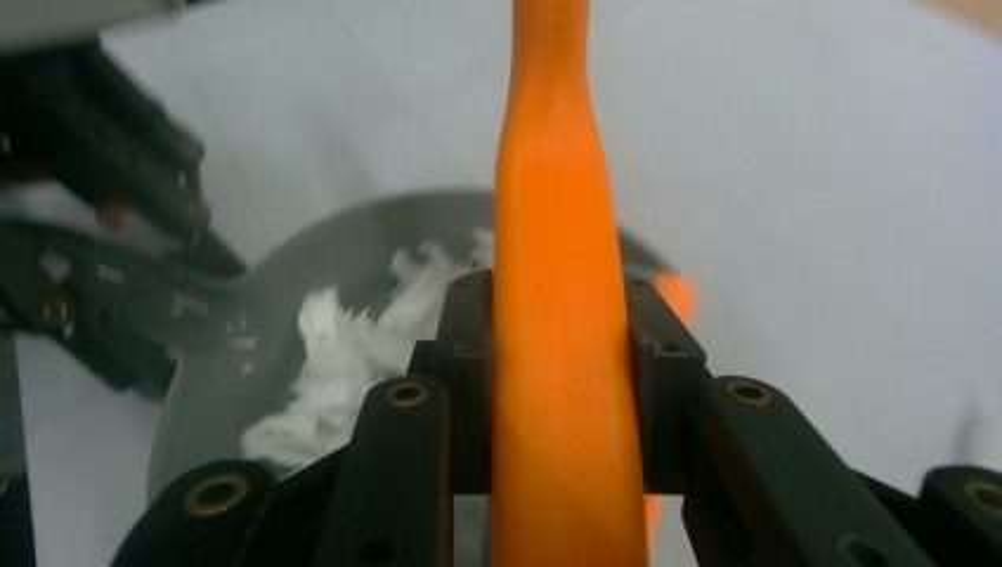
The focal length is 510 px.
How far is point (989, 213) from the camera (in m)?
0.225
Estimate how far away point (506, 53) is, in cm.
29.9
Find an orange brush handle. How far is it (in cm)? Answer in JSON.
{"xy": [565, 480], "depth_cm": 7.4}
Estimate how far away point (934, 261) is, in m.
0.213
